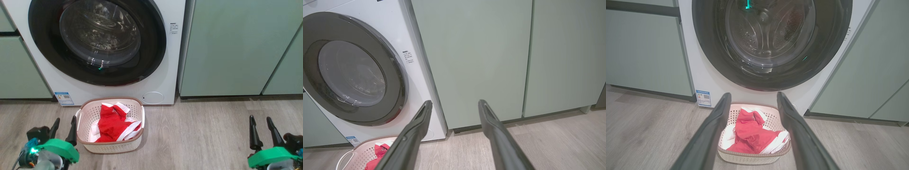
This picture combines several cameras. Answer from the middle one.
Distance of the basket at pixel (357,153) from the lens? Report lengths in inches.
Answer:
23.4 in.
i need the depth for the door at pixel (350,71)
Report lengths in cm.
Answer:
52.1 cm.
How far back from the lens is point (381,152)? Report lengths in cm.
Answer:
60.3 cm.
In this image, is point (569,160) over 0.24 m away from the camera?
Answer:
Yes.
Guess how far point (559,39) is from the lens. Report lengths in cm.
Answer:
45.5 cm.
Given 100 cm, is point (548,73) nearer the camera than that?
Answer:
Yes.
